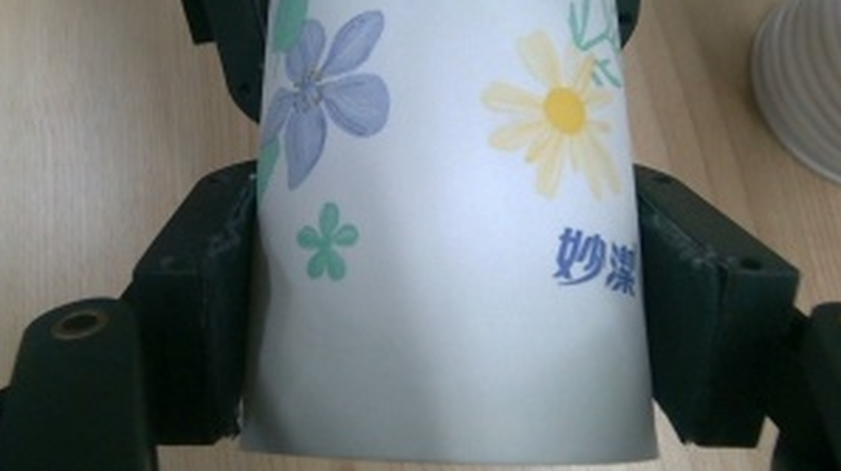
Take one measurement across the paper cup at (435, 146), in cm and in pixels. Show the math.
True size ≈ 4.9 cm
Edge pixels: (263, 146), (627, 146)
Size in the image = 627 - 263 = 364 px
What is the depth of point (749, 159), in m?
0.191
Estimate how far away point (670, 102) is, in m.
0.195
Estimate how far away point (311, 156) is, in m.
0.077
